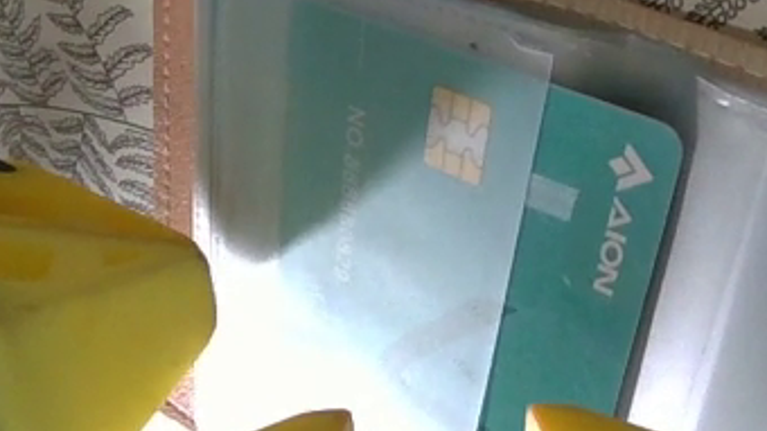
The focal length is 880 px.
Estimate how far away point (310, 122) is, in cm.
13.0
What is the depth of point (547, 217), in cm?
10.7
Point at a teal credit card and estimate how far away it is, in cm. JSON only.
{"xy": [607, 161], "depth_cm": 10.1}
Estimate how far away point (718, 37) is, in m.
0.096
